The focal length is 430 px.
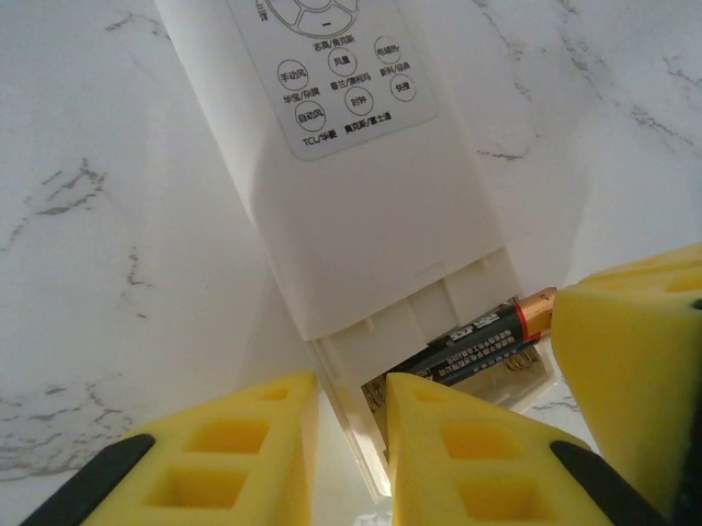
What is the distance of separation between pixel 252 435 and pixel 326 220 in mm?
41

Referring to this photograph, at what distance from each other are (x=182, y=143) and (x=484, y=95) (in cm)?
8.3

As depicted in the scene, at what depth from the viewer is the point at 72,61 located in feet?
0.281

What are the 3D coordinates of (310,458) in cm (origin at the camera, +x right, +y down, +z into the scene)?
(-0.8, 4.1, 8.8)

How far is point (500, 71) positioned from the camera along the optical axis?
0.125m

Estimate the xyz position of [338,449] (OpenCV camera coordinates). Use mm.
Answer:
(-3, 43, 97)

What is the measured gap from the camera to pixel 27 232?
0.080 m

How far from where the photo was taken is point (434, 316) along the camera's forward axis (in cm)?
9.4

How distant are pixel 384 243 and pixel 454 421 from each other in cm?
3.6

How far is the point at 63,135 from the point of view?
84mm

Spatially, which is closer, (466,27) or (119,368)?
(119,368)

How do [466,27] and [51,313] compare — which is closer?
[51,313]

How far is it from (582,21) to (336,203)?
0.119 m

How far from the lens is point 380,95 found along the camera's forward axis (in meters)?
0.090

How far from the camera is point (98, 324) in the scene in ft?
0.271

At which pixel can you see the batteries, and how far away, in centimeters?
(488, 334), 9.5 centimeters

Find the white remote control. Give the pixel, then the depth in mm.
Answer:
(362,197), 86 mm

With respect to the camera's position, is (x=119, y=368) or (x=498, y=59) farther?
(x=498, y=59)

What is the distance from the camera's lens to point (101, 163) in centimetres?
8.6
